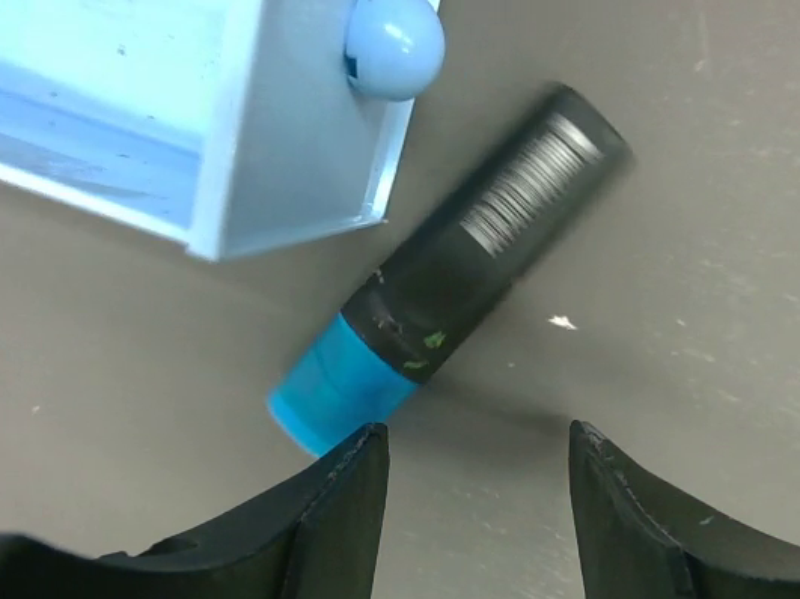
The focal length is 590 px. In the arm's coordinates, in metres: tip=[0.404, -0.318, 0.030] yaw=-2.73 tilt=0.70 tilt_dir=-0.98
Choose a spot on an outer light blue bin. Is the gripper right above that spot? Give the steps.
Outer light blue bin: pixel (268, 124)
Going straight down, the gripper lands at: (480, 427)
Offset right in the picture ≈ -0.017 m
Offset up in the picture ≈ 0.063 m
Picture right, in the arm's axes = (cos(yaw), sin(yaw)) = (cos(-2.73), sin(-2.73)) = (-0.916, -0.400)
Picture up, in the arm's axes = (-sin(yaw), cos(yaw)) = (0.400, -0.916)
Move = offset right × picture right + offset up × picture up = -0.017 × (-0.916, -0.400) + 0.063 × (0.400, -0.916) = (0.041, -0.051) m
New position = tip + move = (0.404, -0.318) + (0.041, -0.051) = (0.445, -0.369) m
Length of the move = √(0.041² + (-0.051)²) = 0.065 m
Lined up (within 0.02 m)? 0.065 ≥ 0.02, so no
